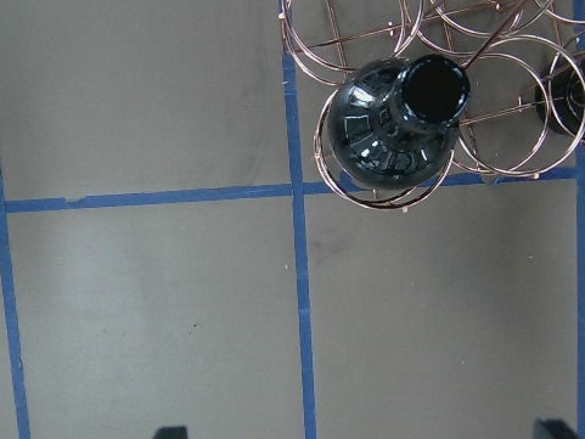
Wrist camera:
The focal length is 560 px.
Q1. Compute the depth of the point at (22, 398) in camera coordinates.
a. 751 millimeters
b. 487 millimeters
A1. b.

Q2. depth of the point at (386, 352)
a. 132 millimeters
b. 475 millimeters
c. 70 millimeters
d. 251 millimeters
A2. b.

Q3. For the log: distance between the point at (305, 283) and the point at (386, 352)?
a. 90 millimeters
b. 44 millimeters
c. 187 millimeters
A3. a.

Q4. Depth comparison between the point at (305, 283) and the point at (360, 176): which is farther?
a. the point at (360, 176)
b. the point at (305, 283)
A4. b.

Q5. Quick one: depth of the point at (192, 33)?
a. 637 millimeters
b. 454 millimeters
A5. b.

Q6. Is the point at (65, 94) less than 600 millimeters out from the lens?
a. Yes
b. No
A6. a.

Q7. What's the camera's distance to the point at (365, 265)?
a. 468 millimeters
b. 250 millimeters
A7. a.

